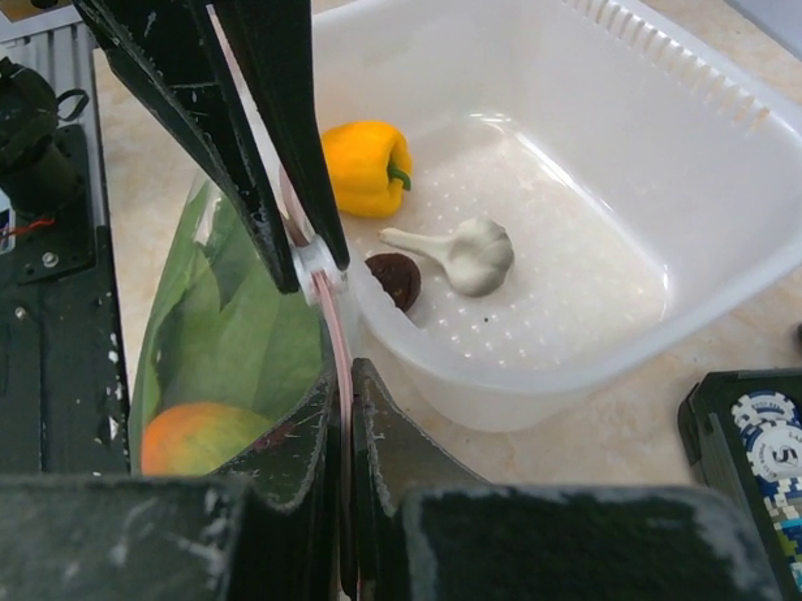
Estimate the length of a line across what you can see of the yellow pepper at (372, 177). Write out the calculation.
True size ≈ 8.2 cm
Endpoints: (359, 122), (383, 218)
Size in pixels = √((383 - 359)² + (218 - 122)²) = 99 px
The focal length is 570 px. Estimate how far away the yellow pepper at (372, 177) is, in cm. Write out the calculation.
Depth = focal length · true size / size in pixels = 570 · 8.2 / 99 = 47.2 cm
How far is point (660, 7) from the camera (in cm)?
63.1
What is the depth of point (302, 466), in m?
0.080
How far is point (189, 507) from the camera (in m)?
0.032
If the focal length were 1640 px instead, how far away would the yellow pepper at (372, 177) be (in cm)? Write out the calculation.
Depth = focal length · true size / size in pixels = 1640 · 8.2 / 99 = 135.8 cm
